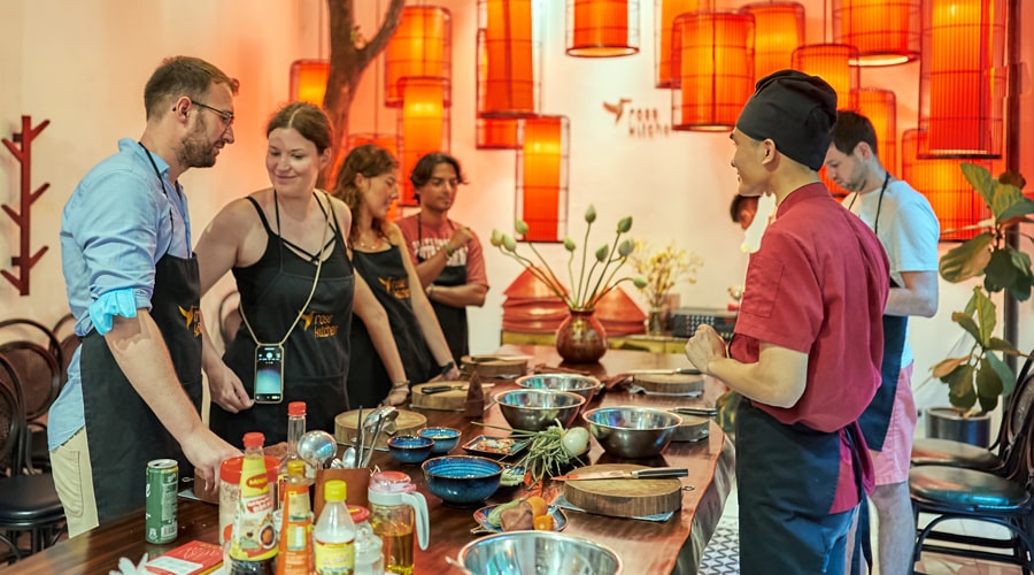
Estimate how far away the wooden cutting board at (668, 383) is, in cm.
342.0
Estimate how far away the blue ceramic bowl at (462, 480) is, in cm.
199.4
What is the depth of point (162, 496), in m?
1.765
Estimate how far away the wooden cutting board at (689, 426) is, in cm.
269.5
